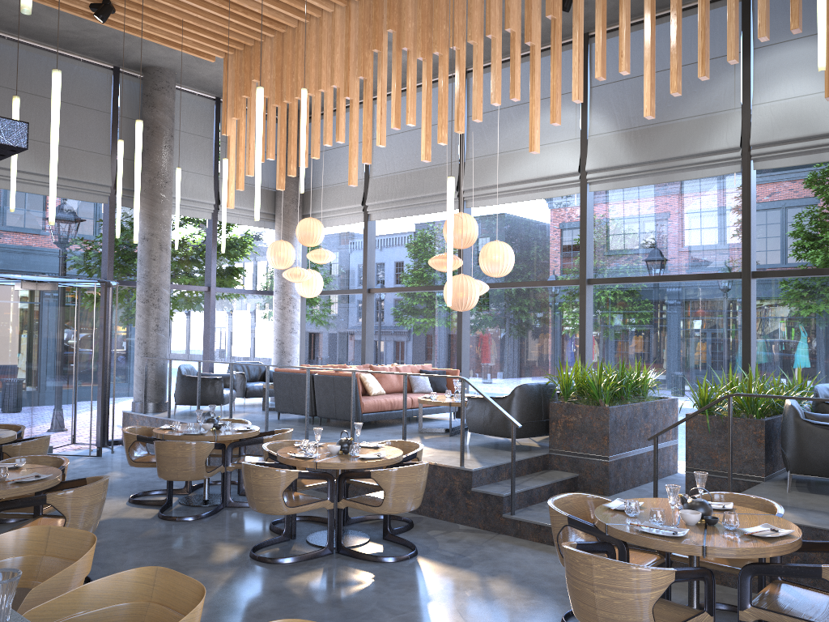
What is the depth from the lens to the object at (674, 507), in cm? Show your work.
Edge pixels: (672, 484), (674, 526)
True size parallel to the image plane ≈ 23.1 cm
Size in pixels = sqrt((674 - 672)^2 + (526 - 484)^2) = 42 px
Focal length ≈ 720 px
Distance from the camera = focal length * true size / size in pixels = 720 * 23.1 / 42 = 396.0 cm
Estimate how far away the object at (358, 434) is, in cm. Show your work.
Edge pixels: (358, 421), (358, 446)
True size parallel to the image plane ≈ 21.8 cm
Size in pixels = 446 - 421 = 25 px
Distance from the camera = focal length * true size / size in pixels = 720 * 21.8 / 25 = 627.8 cm
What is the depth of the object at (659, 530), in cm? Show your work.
Edge pixels: (631, 523), (688, 531)
True size parallel to the image plane ≈ 30.8 cm
Size in pixels = sqrt((688 - 631)^2 + (531 - 523)^2) = 58 px
Distance from the camera = focal length * true size / size in pixels = 720 * 30.8 / 58 = 382.3 cm
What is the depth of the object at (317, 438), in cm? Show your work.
Edge pixels: (322, 426), (317, 452)
True size parallel to the image plane ≈ 22.6 cm
Size in pixels = sqrt((322 - 317)^2 + (452 - 426)^2) = 26 px
Distance from the camera = focal length * true size / size in pixels = 720 * 22.6 / 26 = 625.8 cm
